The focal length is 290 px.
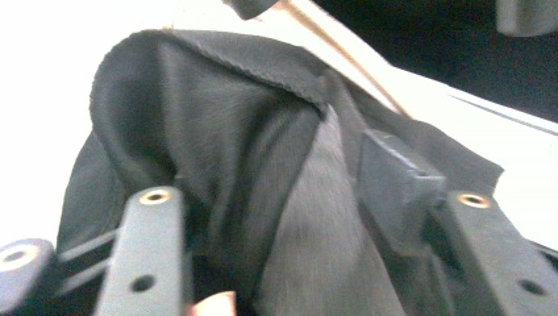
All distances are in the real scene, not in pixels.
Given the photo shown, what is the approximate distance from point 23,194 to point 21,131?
8.2 centimetres

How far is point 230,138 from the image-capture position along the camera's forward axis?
0.337ft

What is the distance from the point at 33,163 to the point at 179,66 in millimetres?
267

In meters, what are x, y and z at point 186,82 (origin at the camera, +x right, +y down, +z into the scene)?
(-0.033, -0.027, 0.102)

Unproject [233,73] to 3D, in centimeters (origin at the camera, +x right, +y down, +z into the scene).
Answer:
(-1.7, -3.2, 10.8)

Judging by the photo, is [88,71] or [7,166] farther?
[88,71]

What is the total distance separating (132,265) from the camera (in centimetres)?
5.5

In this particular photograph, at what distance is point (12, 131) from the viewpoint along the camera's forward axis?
29.2 centimetres

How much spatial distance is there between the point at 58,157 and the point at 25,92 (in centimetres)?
10.7

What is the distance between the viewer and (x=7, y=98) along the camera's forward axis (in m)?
0.314

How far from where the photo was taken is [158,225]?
0.212ft

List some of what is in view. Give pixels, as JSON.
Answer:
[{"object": "limp black garment", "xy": [263, 198]}]

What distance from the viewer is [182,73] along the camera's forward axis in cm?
10.1

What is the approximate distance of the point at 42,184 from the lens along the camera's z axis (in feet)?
0.856

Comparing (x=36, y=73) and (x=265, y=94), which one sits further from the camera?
(x=36, y=73)

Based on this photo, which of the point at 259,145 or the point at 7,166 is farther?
the point at 7,166

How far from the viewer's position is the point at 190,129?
0.101 meters

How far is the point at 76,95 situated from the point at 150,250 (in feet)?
1.131
